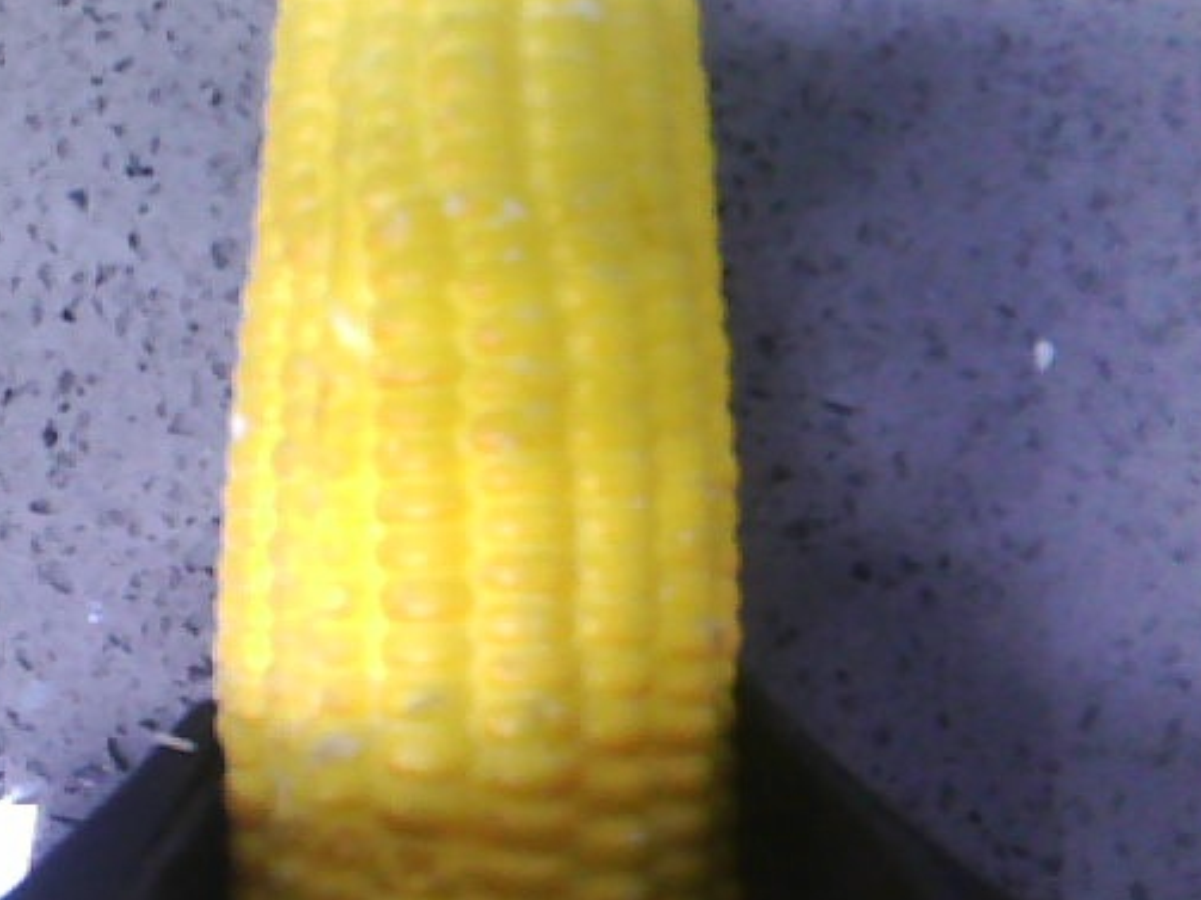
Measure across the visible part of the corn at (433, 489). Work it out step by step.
Actual size ≈ 4.4 cm
Edge pixels: (228, 489), (734, 489)
Apparent size = 734 - 228 = 506 px
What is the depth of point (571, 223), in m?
0.096
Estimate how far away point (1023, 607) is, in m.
0.139
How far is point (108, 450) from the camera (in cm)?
13.9
